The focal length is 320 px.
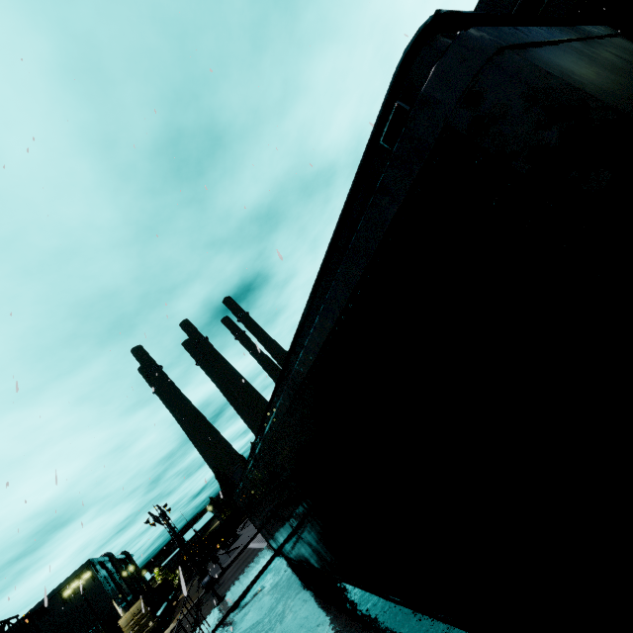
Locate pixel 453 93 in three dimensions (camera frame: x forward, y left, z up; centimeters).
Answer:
(92, -40, 65)

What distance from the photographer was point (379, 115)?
1.08 metres

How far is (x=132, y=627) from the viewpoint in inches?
1304

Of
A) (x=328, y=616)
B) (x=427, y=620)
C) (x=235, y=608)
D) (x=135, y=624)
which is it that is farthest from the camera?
(x=135, y=624)

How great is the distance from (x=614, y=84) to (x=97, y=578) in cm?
7947

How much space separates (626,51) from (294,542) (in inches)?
371

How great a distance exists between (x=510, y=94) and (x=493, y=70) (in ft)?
0.28

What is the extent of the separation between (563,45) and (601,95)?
23.2 inches

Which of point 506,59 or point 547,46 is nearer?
point 506,59

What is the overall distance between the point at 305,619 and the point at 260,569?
33.3 feet

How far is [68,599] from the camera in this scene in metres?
52.0

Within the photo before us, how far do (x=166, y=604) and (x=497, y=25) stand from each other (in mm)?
59645

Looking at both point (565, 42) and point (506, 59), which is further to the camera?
point (565, 42)

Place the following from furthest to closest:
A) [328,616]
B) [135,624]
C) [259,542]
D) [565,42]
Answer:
[135,624] → [259,542] → [328,616] → [565,42]

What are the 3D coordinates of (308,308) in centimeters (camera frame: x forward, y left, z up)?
(204, 5, 5)

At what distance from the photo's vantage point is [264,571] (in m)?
17.4

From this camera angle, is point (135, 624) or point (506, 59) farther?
point (135, 624)

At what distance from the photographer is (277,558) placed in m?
18.7

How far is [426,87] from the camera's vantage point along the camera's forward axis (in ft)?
3.12

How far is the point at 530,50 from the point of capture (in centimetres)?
102

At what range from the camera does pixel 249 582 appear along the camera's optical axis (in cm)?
1722

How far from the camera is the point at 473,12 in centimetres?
107

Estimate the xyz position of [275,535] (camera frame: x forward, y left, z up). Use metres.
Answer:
(9.60, 1.25, -6.65)
